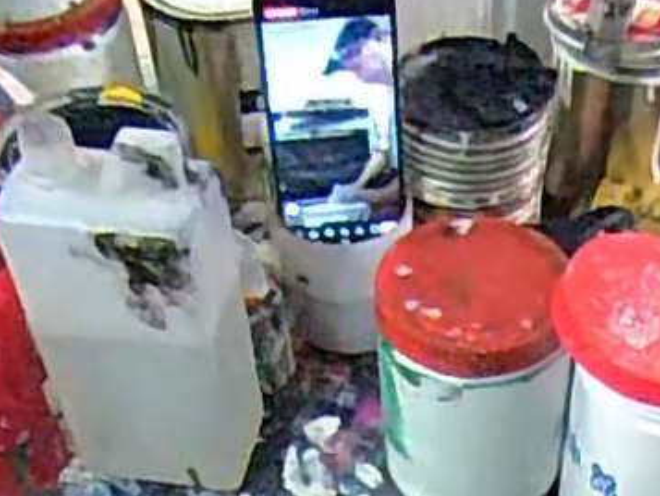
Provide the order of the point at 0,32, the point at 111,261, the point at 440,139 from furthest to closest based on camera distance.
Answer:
the point at 0,32 → the point at 440,139 → the point at 111,261

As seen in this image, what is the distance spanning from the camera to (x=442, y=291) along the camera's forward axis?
551 mm

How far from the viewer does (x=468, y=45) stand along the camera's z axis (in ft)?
2.415

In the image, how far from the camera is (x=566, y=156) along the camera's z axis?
79.3 cm

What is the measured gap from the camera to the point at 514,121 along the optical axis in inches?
26.86

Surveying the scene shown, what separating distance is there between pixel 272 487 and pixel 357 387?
0.088 m

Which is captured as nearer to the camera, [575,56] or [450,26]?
[575,56]

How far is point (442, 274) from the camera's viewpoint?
55.9 cm

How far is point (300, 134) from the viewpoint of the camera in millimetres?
671

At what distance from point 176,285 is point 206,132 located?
29.1 cm

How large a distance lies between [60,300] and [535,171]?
0.302 m

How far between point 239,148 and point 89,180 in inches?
11.66

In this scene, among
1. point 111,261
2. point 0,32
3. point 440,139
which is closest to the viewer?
point 111,261

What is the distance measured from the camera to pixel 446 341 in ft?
1.731

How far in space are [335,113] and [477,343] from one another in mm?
196

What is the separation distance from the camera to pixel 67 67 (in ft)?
2.551

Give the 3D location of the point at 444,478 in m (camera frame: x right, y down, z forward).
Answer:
(0.062, 0.126, 0.602)

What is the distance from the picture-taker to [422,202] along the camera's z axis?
2.346ft

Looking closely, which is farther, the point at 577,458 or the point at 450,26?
the point at 450,26

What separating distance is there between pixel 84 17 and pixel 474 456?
0.384 metres

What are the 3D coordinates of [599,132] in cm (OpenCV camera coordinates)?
(18.5, -8.0, 76.5)

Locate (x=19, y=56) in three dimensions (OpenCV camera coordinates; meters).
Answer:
(-0.197, -0.121, 0.771)

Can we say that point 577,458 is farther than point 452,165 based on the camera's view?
No
